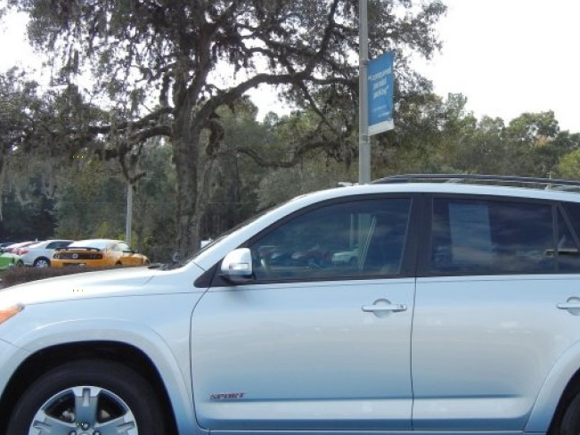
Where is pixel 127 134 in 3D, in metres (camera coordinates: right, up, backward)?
(-4.02, 2.08, -20.33)

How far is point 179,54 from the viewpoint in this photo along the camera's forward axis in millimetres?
18583

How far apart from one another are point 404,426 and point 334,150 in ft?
63.3

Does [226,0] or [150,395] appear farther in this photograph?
[226,0]

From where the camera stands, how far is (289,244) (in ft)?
15.2

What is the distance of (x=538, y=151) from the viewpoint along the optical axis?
212ft

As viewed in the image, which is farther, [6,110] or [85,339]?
[6,110]

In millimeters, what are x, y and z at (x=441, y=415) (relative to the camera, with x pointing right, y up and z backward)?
(825, -1079, -4378)

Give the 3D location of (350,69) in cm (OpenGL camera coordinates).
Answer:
(155, 381, -2050)

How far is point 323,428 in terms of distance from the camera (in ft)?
14.3

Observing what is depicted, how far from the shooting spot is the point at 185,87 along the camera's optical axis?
64.5 feet

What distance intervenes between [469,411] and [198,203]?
58.9 feet

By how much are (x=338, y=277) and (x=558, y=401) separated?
140cm

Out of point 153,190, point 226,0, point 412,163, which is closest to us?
point 226,0

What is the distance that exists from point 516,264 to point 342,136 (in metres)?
18.1

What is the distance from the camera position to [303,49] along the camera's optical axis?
2024 centimetres

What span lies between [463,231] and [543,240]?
1.58 feet

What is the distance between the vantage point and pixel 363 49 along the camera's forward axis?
1252 centimetres

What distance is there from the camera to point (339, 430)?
437 centimetres

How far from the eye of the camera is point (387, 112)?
1158 centimetres

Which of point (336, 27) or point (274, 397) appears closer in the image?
point (274, 397)

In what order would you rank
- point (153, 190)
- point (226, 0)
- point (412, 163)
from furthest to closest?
1. point (153, 190)
2. point (412, 163)
3. point (226, 0)

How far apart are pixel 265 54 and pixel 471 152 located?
90.9ft
